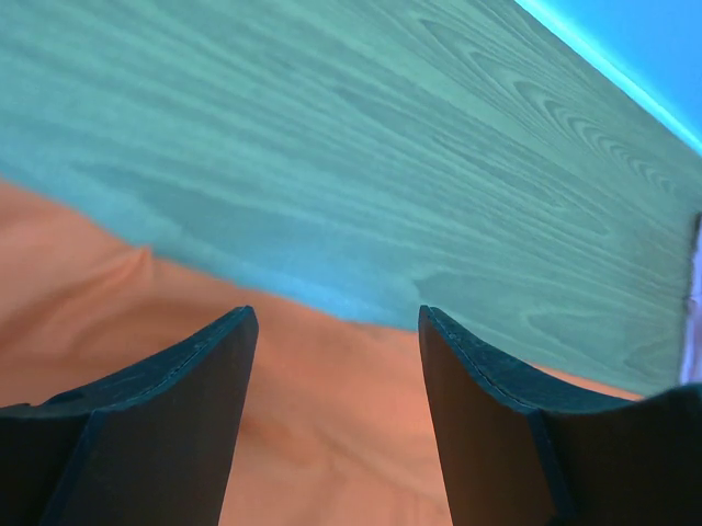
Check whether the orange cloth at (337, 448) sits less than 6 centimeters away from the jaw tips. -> No
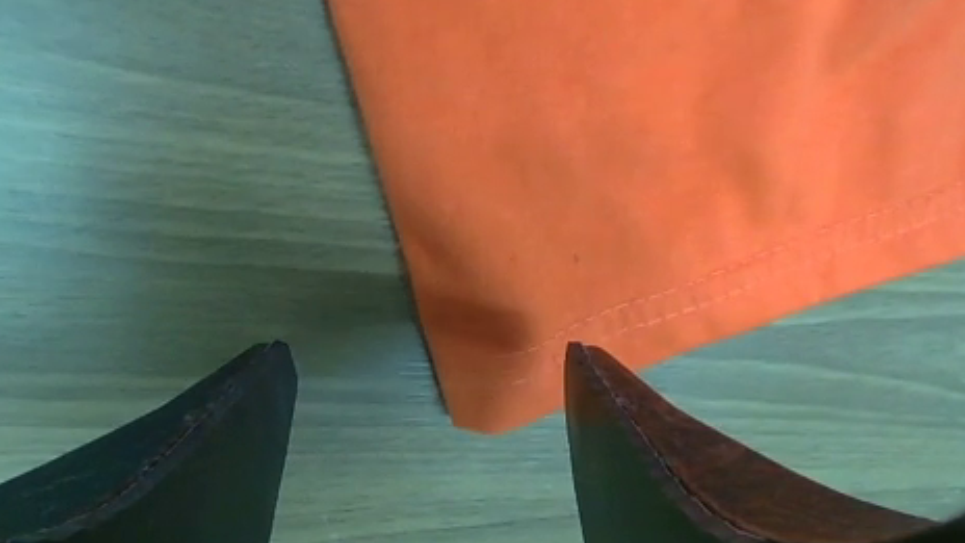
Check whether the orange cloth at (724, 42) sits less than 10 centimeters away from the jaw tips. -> Yes
